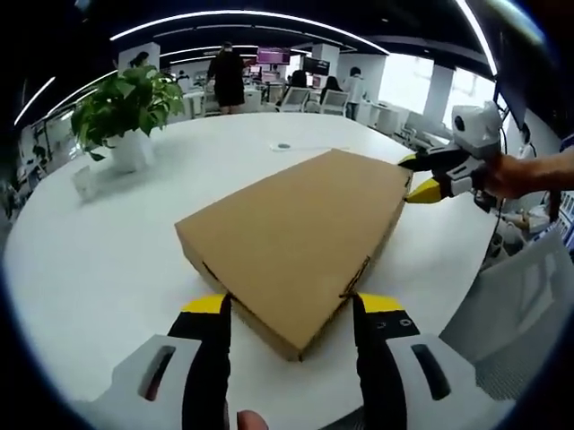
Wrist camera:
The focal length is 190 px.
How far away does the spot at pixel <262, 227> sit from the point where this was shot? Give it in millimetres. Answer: 148 mm
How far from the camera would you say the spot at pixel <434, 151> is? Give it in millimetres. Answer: 232 mm
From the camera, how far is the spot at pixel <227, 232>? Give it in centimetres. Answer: 14.3 cm
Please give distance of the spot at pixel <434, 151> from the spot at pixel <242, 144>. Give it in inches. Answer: 20.5 in
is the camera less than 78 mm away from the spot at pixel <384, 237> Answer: no
